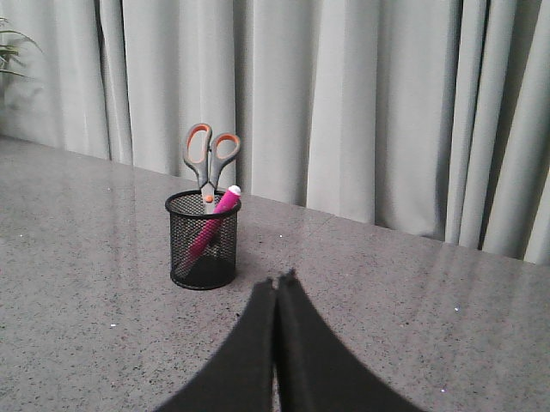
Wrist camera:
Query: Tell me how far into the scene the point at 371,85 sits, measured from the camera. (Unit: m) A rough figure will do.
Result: approximately 0.68 metres
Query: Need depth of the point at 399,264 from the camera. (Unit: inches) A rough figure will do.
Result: approximately 23 inches
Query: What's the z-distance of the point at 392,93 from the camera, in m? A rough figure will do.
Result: approximately 0.70 metres
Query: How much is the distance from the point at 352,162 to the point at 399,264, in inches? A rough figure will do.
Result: approximately 8 inches
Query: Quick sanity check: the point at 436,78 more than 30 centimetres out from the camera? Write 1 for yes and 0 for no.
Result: 1
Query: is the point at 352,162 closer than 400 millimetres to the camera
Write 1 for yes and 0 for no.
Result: 0
